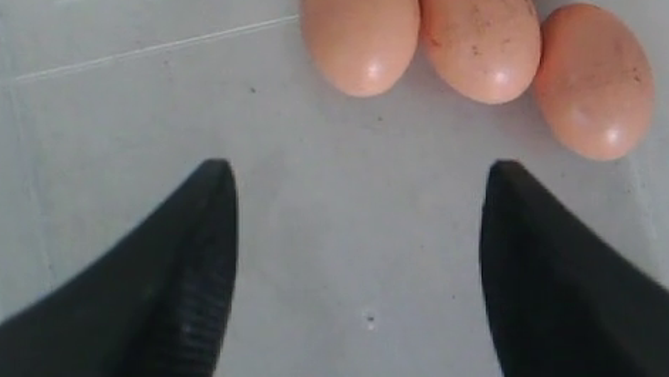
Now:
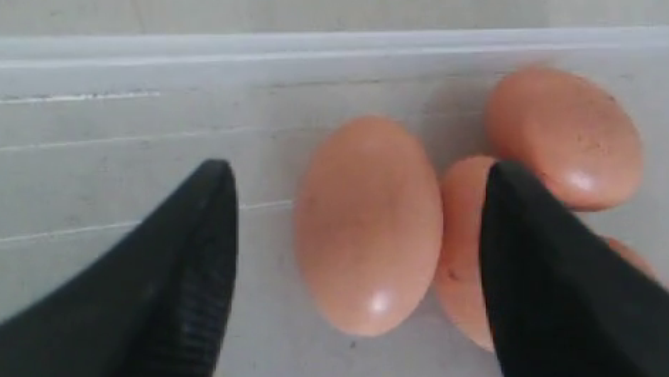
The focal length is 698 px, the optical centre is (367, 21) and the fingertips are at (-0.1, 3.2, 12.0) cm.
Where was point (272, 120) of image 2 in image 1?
out of view
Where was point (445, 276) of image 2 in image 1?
[429, 44]
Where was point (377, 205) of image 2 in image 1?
out of view
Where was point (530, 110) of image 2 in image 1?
out of view
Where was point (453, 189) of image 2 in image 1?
out of view
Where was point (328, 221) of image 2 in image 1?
[323, 13]
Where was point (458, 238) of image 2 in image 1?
[435, 13]
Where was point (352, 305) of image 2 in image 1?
[353, 73]
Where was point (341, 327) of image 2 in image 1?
[348, 91]
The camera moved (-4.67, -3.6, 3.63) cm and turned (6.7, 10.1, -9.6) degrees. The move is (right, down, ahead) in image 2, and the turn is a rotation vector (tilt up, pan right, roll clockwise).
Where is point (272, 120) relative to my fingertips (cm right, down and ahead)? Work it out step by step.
Match in image 1: out of view, so can't triangulate
Estimated depth ≈ 22.5 cm
Right of the camera = (x - centre x) * depth / focal length = (272 - 367) * 22.5 / 698 = -3.1 cm
Down from the camera = (y - centre y) * depth / focal length = (120 - 21) * 22.5 / 698 = 3.2 cm
Offset = (right, down, depth) - fingertips = (-3.1, 3.2, 22.5) - (-0.1, 3.2, 12.0) = (-3.0, 0.0, 10.5) cm
Between the fingers? no
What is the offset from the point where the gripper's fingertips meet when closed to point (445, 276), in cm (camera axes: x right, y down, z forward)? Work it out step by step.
Match in image 1: (429, 44)
Lens distortion: small
Corrected for the turn = (429, 44) rotated by (-6.7, -10.1, 9.6) degrees = (294, 126)
Shift in x = 294 - 445 = -151 px
Pixels from centre = 294 - 367 = -73 px
Depth = (focal length * move right - pixels from centre * move ahead) / shift = (698 * (-4.67) - (-73) * 3.63) / (-151) = (-3259.66 - (-264.99)) / (-151) = -2994.67 / (-151) = 19.8 cm
Right of the camera = (x - centre x) * depth / focal length = (445 - 367) * 19.8 / 698 = 2.2 cm
Down from the camera = (y - centre y) * depth / focal length = (276 - 21) * 19.8 / 698 = 7.2 cm
Offset = (right, down, depth) - fingertips = (2.2, 7.2, 19.8) - (-0.1, 3.2, 12.0) = (2.3, 4.0, 7.8) cm
Between the fingers? no
